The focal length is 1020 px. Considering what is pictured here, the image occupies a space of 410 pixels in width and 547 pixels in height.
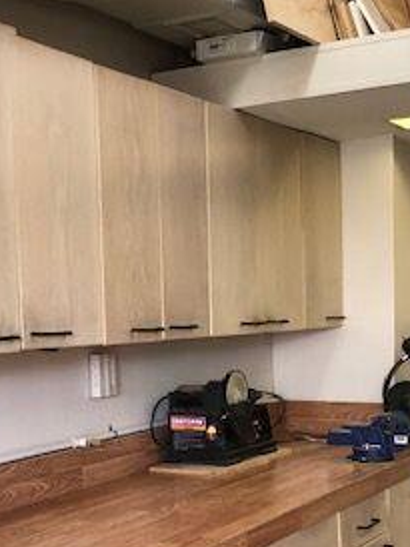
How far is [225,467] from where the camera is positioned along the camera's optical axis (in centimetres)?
340

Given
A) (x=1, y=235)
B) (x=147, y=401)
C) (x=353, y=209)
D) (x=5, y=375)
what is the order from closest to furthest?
(x=1, y=235), (x=5, y=375), (x=147, y=401), (x=353, y=209)

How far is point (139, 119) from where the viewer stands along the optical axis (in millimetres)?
3057

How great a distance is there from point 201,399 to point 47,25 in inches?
51.4

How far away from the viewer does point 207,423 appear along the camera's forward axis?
11.4ft

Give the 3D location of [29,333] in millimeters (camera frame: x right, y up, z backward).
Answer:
(-434, -147, -2508)

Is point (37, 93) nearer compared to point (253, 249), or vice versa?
point (37, 93)

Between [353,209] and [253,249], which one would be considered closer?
[253,249]

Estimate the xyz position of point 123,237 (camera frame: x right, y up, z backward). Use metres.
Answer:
(-0.23, 0.10, -2.94)

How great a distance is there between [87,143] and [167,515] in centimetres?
102

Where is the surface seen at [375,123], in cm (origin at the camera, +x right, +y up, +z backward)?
(64, 56, -406)

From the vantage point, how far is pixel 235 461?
11.4ft

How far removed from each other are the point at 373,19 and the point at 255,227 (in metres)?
0.78

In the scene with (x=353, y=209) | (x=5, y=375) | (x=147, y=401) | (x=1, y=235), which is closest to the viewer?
(x=1, y=235)

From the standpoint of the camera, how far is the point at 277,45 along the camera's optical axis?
3661mm

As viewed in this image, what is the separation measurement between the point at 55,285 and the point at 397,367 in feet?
6.72

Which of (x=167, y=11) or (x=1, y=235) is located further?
(x=167, y=11)

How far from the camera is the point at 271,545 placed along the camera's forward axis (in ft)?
8.62

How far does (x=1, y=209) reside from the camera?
2439mm

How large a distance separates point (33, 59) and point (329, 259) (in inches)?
78.8

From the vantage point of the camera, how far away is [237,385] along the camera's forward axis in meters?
3.65

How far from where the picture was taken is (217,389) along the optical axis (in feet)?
11.6

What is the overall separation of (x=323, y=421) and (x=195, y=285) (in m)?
1.38
